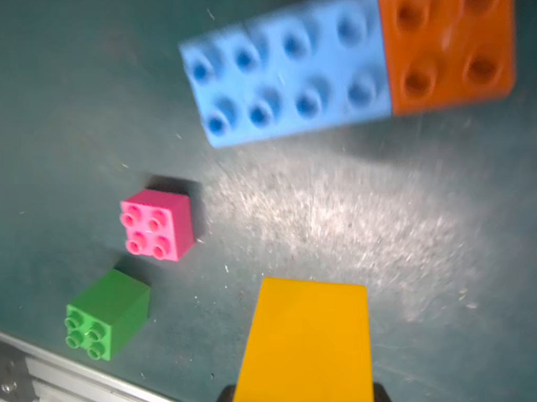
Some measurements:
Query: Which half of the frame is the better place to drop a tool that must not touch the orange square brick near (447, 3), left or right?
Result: left
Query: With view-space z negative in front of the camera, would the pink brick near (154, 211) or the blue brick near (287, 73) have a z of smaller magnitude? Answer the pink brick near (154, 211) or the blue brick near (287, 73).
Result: the blue brick
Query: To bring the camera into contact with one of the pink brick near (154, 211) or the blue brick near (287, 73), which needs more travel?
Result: the pink brick
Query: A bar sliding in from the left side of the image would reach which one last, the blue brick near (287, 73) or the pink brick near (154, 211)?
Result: the blue brick
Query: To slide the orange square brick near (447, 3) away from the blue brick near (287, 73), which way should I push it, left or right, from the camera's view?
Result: right
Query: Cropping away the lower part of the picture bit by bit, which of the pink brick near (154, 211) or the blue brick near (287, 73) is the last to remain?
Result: the blue brick
